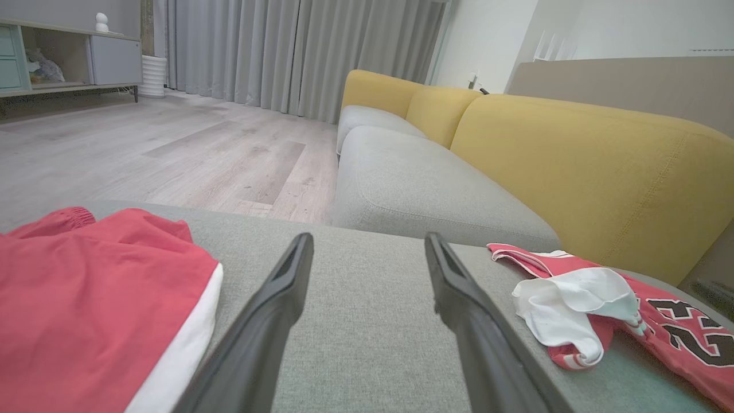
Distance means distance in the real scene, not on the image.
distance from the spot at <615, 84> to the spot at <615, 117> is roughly 18 in
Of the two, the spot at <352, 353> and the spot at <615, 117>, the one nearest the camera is the spot at <352, 353>.
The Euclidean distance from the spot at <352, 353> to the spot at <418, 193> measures 20 in.
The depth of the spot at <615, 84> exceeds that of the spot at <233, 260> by 28 in.
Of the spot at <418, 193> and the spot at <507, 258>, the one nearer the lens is the spot at <507, 258>.
